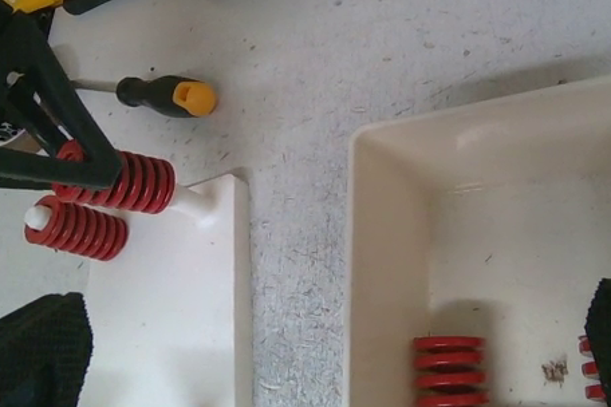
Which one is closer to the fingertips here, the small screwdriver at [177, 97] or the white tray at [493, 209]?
white tray
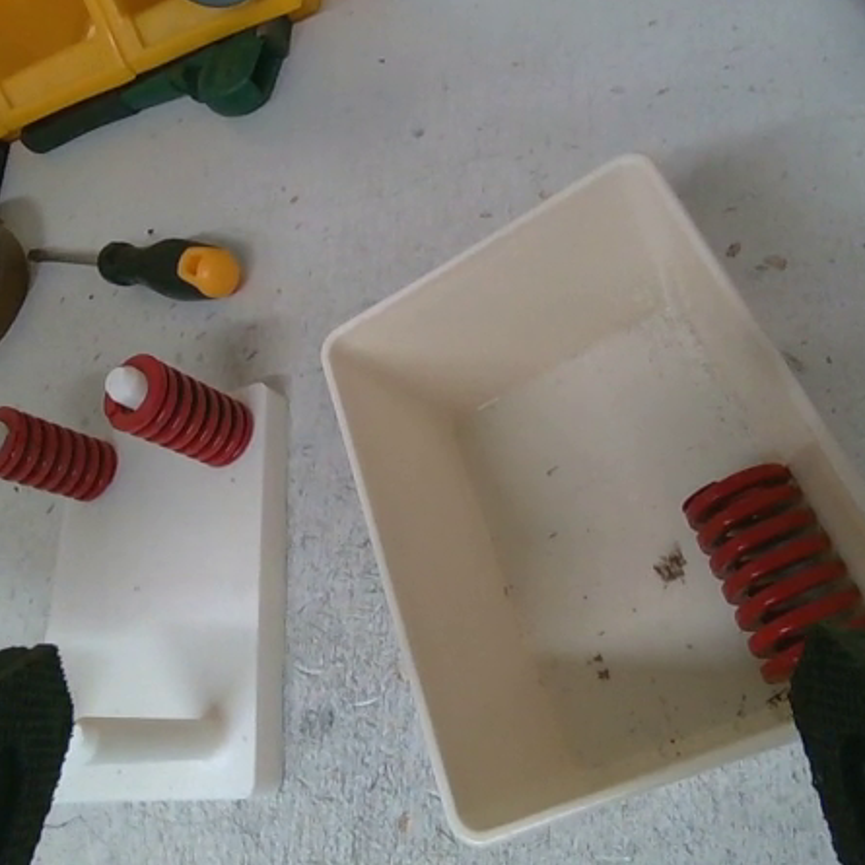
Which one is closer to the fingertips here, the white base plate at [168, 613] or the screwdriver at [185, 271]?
white base plate
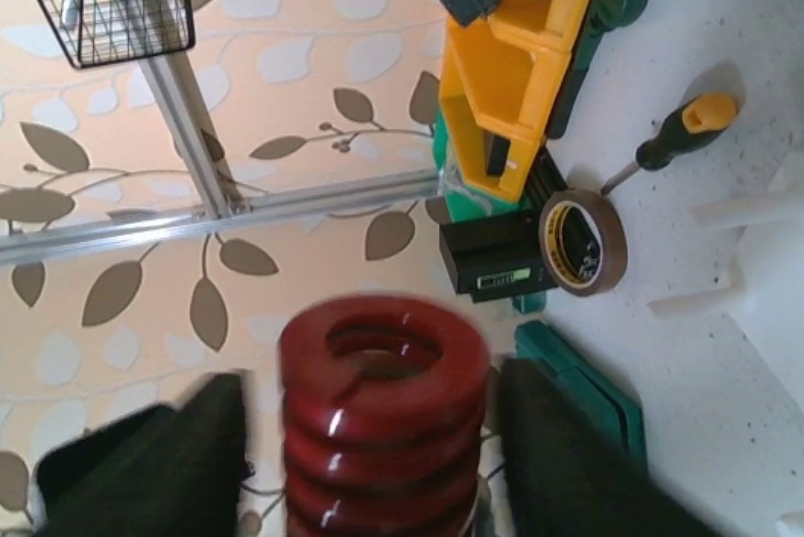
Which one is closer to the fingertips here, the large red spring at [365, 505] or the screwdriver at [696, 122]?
large red spring
